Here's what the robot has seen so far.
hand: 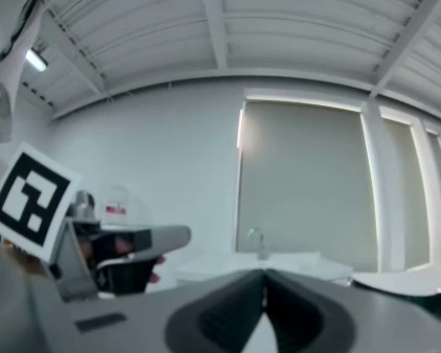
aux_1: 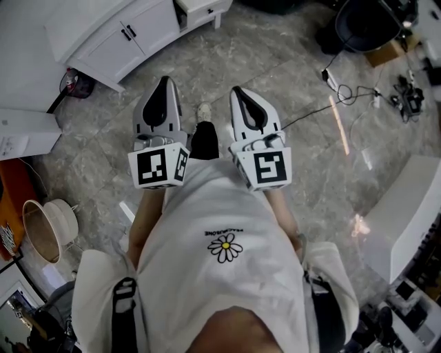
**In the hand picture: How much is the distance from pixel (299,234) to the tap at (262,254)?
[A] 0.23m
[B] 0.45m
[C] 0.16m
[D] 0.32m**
B

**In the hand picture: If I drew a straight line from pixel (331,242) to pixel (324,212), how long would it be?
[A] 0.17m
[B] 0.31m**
B

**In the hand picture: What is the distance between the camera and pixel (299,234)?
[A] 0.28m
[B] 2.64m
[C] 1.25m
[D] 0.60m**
C

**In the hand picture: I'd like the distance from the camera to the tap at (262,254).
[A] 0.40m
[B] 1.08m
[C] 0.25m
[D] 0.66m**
B

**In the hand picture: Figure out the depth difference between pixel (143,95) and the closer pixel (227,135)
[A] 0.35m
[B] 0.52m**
B

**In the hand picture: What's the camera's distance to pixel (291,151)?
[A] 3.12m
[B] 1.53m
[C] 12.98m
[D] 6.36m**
B

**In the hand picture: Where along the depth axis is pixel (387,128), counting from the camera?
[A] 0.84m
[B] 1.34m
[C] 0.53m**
B

